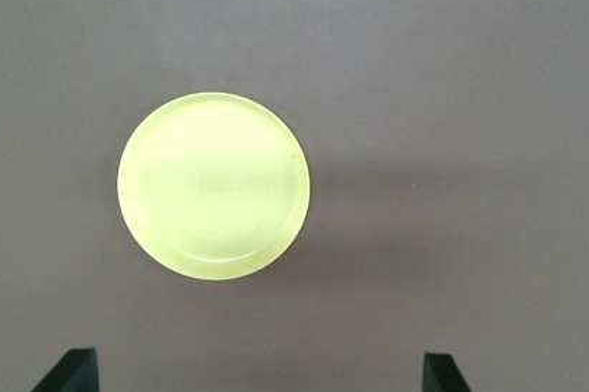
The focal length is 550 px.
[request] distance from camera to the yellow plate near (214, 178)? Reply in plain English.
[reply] The yellow plate near (214, 178) sits 547 millimeters from the camera.
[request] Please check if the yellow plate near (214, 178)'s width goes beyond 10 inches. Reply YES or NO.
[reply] NO
